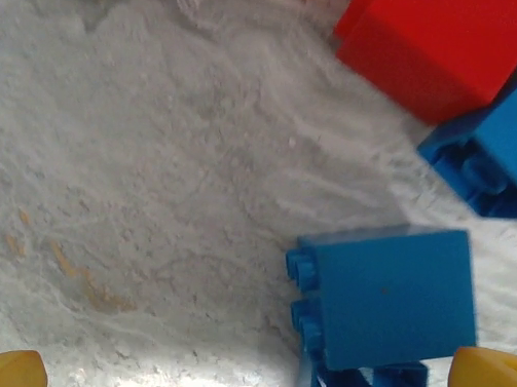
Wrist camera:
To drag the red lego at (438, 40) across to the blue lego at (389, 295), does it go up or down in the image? down
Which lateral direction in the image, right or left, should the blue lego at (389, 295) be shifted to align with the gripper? left
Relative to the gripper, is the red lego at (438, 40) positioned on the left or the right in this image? right
